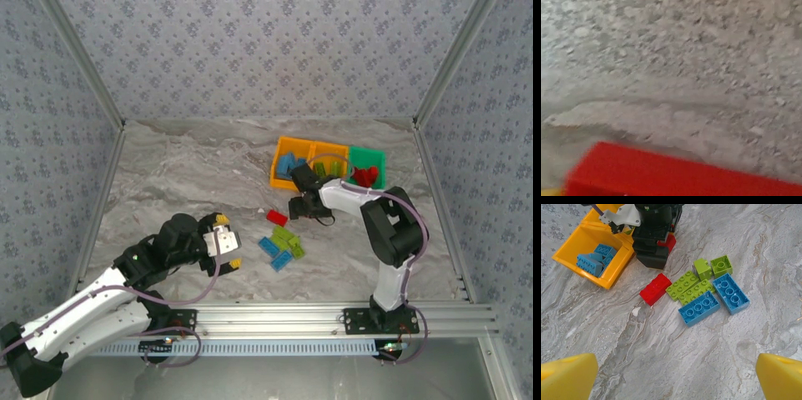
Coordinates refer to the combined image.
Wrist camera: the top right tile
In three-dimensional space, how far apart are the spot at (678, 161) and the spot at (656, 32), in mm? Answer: 32 mm
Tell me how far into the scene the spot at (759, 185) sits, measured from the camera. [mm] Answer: 87 mm
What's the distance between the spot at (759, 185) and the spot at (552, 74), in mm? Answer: 56 mm
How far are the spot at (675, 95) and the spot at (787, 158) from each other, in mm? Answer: 32 mm
